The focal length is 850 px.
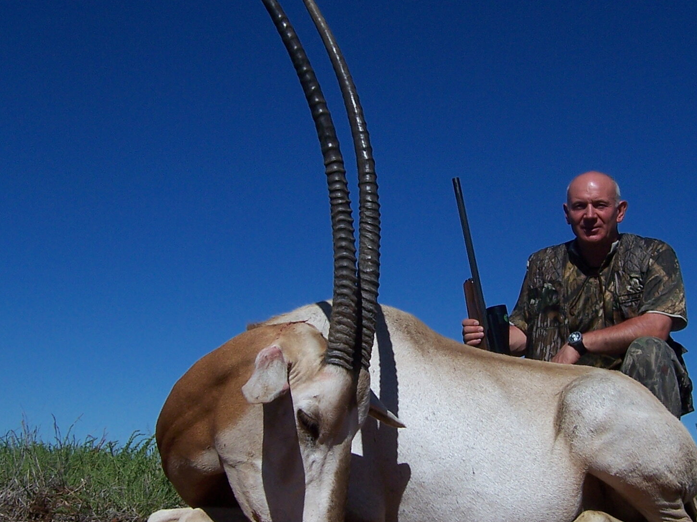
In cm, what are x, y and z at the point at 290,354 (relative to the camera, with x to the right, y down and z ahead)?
(-28, 46, 418)

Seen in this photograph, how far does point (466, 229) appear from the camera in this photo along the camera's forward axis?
24.3 feet

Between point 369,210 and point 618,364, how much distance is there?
295 centimetres

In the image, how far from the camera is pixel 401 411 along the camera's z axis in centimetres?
456

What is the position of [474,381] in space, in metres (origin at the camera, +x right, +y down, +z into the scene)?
(0.71, 0.68, 4.79)

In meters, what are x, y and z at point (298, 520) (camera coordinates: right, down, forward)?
(-0.22, 1.17, 3.87)

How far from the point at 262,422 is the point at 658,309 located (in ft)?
11.3

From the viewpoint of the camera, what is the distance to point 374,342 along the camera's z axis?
4.60 m

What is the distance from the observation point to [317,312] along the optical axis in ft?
15.8

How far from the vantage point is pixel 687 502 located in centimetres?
475

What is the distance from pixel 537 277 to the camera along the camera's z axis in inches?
287

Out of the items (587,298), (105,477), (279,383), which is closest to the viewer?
(279,383)

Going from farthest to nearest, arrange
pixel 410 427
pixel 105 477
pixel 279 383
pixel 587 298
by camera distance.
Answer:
pixel 587 298 → pixel 105 477 → pixel 410 427 → pixel 279 383

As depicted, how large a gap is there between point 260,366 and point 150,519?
4.52ft

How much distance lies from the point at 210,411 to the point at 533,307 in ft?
11.9

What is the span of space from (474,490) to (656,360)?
1.85m

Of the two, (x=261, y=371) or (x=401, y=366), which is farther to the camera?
(x=401, y=366)

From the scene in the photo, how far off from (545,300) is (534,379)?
235 cm

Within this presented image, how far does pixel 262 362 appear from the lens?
3.92 metres

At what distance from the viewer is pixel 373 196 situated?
4.36 metres

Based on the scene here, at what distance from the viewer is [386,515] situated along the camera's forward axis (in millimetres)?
4472

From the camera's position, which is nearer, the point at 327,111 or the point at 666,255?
the point at 327,111

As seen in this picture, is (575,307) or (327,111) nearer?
(327,111)
